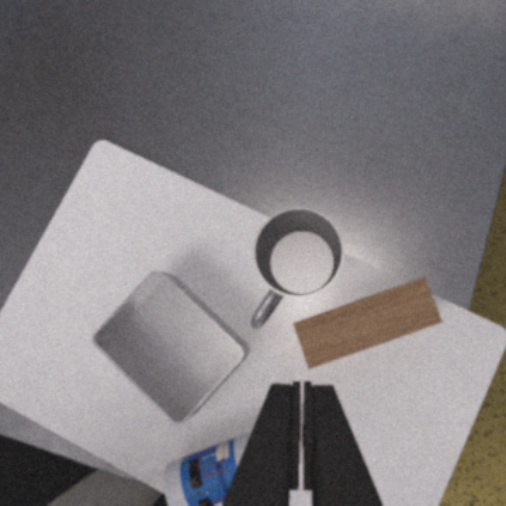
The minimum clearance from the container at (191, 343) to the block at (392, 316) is 5.1 cm.
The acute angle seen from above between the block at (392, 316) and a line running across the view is 18 deg.
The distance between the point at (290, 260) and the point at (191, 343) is 12.7 cm.
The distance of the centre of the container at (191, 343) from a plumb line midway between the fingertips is 13.3 cm.
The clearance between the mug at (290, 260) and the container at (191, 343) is 2.1 cm.
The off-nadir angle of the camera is 12 deg.
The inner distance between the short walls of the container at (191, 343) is 11.2 cm.
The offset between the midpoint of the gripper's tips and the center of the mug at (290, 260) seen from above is 7.6 cm.
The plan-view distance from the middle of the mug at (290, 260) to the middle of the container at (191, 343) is 14.5 cm.
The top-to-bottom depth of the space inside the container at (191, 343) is 3.7 cm.
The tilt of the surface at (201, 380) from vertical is 90 deg.
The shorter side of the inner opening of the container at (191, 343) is 8.5 cm.
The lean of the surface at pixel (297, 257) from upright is 90 deg.
